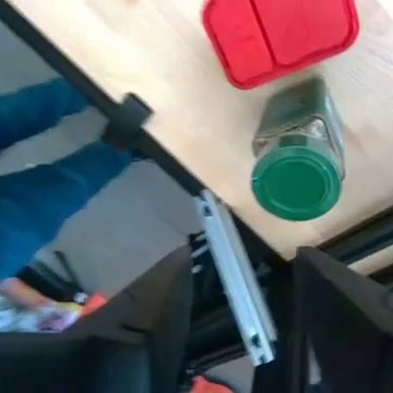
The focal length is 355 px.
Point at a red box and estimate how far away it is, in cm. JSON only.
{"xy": [279, 39], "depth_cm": 16.2}
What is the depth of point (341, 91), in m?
0.243
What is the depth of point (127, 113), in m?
0.291
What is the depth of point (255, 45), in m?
0.167
